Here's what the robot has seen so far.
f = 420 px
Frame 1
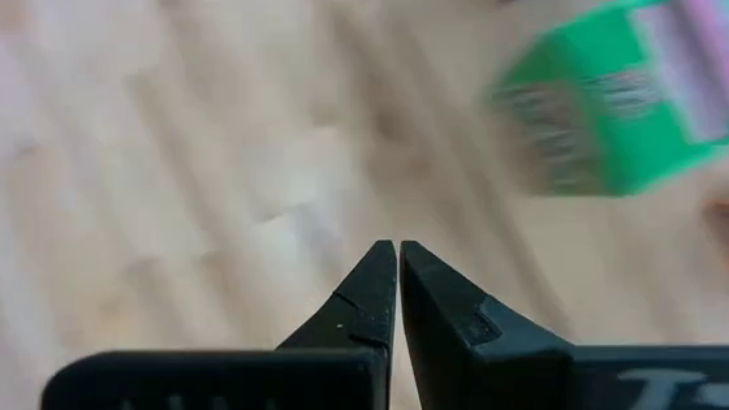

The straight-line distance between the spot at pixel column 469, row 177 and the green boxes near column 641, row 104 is 17.3 centimetres.
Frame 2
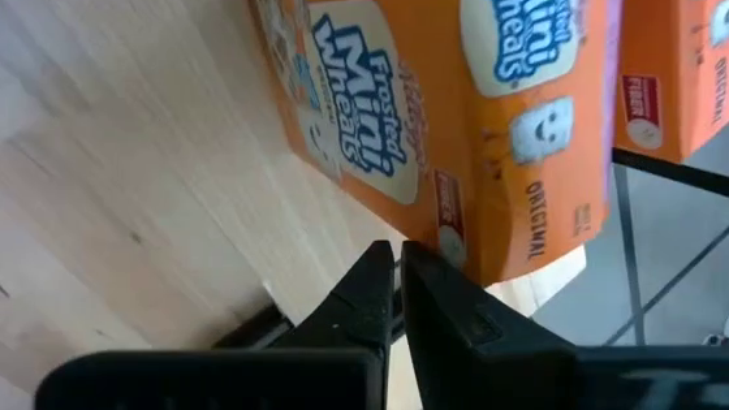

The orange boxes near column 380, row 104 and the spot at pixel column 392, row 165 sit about 1.6 centimetres from each other.
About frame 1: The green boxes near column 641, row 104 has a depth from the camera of 15.5 centimetres.
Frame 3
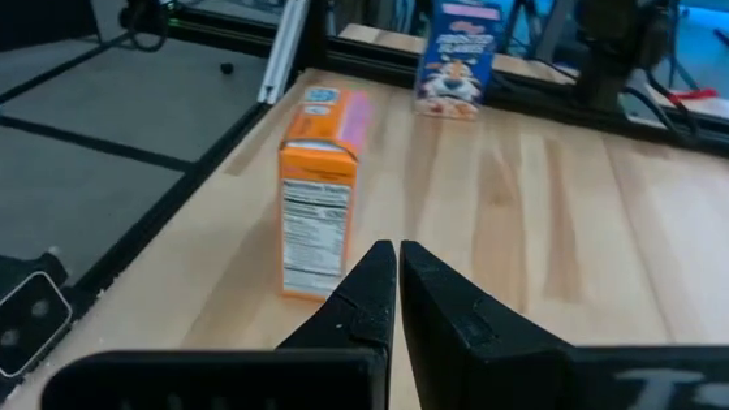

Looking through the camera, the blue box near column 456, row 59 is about 44.3 centimetres away.
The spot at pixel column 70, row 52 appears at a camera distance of 230.4 centimetres.
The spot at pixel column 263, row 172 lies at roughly 38.4 centimetres from the camera.
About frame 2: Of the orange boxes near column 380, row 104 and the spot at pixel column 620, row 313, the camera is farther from the spot at pixel column 620, row 313.
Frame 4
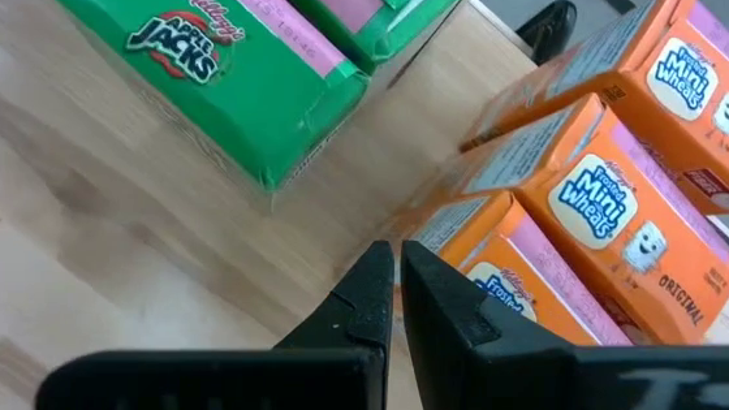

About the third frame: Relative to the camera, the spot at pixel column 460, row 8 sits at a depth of 41.2 centimetres.
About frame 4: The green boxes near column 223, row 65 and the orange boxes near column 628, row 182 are 11.6 centimetres apart.
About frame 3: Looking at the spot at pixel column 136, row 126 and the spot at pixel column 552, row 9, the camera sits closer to the spot at pixel column 552, row 9.
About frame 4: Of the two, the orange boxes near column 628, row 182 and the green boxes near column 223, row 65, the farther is the orange boxes.
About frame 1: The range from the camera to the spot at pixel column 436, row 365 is 7.3 centimetres.
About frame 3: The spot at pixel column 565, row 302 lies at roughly 31.1 centimetres from the camera.
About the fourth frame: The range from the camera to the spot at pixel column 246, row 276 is 25.9 centimetres.
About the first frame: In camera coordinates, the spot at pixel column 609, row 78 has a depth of 15.6 centimetres.
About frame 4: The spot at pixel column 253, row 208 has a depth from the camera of 22.1 centimetres.
